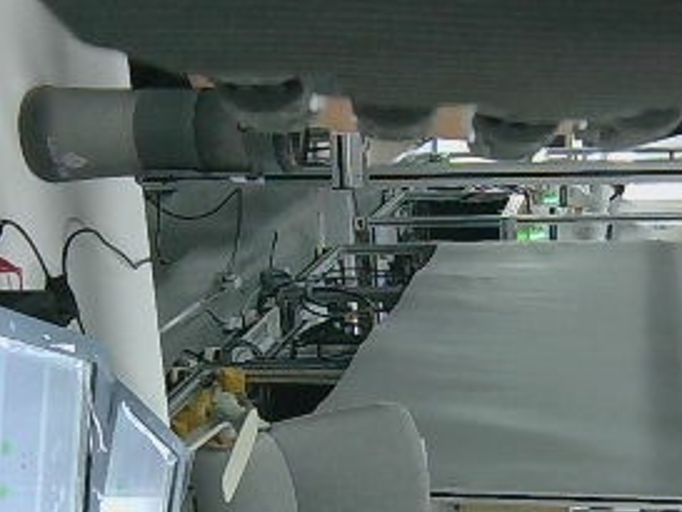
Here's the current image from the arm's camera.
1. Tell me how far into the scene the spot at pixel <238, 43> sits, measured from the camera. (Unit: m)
around 0.10 metres
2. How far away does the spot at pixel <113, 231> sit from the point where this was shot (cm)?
around 114 centimetres
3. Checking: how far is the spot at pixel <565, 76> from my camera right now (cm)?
around 10 centimetres
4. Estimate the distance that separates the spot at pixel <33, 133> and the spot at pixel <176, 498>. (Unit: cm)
around 34 centimetres
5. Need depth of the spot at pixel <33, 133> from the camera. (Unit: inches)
around 39 inches
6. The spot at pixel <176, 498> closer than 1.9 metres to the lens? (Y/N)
Y
